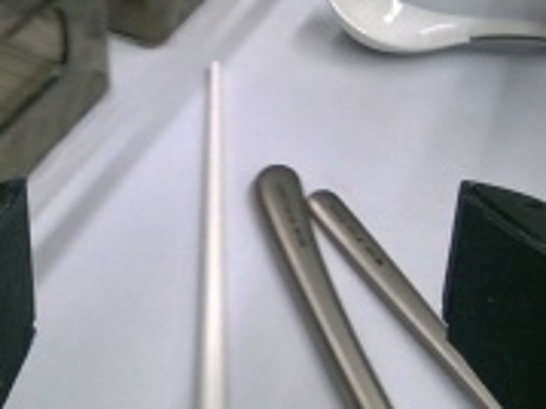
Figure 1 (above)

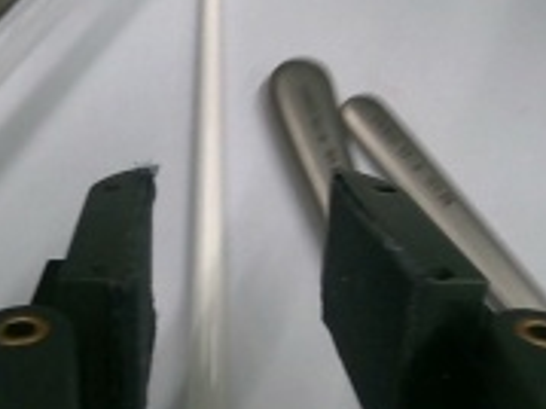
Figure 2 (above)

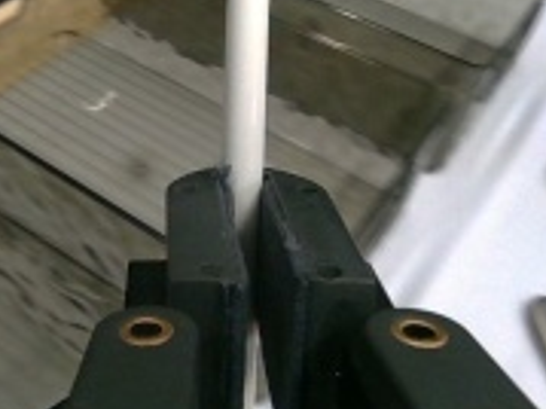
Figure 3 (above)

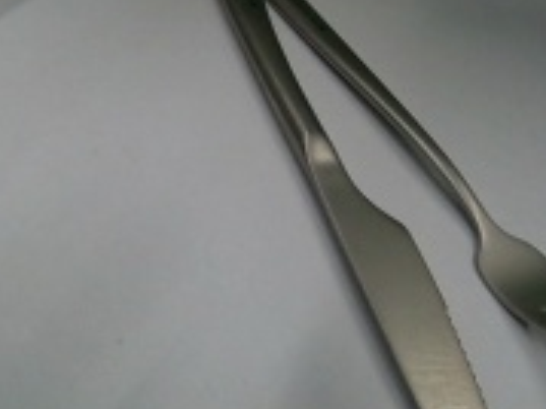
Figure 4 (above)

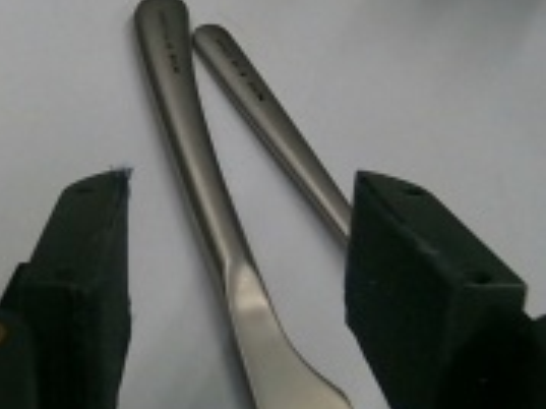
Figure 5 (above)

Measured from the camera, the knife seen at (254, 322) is six inches away.
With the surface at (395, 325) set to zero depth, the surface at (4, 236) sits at three inches.
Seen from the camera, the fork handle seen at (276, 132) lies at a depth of seven inches.
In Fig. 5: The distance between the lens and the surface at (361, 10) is nine inches.
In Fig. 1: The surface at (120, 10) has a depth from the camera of eleven inches.
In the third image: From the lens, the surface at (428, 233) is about fourteen inches away.
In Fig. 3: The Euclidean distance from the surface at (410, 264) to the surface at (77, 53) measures ten inches.
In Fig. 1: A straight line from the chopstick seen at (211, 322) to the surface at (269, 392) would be one inch long.
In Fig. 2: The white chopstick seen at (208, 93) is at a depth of seven inches.
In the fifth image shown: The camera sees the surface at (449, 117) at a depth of nine inches.
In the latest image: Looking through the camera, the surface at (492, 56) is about nine inches away.
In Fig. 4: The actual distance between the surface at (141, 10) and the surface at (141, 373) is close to six inches.
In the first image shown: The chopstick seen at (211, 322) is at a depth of eight inches.
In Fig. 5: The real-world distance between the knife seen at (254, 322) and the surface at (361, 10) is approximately five inches.
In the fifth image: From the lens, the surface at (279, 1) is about nine inches away.
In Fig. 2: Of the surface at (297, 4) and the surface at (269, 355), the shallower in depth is the surface at (269, 355).
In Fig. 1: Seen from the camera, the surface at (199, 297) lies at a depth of eight inches.
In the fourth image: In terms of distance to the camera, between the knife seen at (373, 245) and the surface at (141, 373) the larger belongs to the knife seen at (373, 245).
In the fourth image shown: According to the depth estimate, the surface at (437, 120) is nine inches from the camera.
